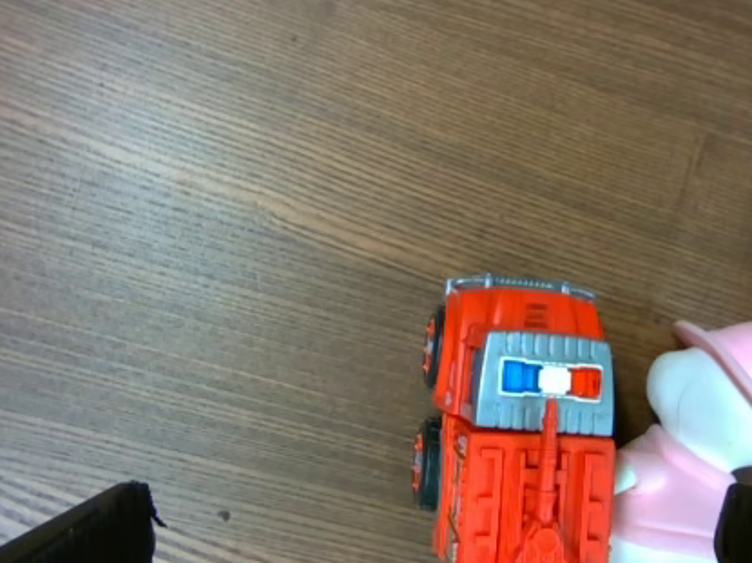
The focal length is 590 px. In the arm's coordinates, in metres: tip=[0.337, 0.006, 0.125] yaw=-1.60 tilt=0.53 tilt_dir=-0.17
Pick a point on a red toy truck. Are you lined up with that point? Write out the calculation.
Red toy truck: pixel (517, 448)
Going straight down, the gripper lands at: (408, 414)
Gap right in the image ≈ 0.029 m
Gap up in the image ≈ -0.001 m
Image right, in the arm's axes = (cos(yaw), sin(yaw)) = (cos(-1.60), sin(-1.60)) = (-0.029, -1.000)
Image up, in the arm's axes = (-sin(yaw), cos(yaw)) = (1.000, -0.029)
Move = gap right × image right + gap up × image up = 0.029 × (-0.029, -1.000) + (-0.001) × (1.000, -0.029) = (-0.002, -0.029) m
Target = tip + move = (0.337, 0.006) + (-0.002, -0.029) = (0.335, -0.023) m
Distance to move = √((-0.002)² + (-0.029)²) = 0.029 m
Lined up (within 0.02 m)? 0.029 ≥ 0.02, so no
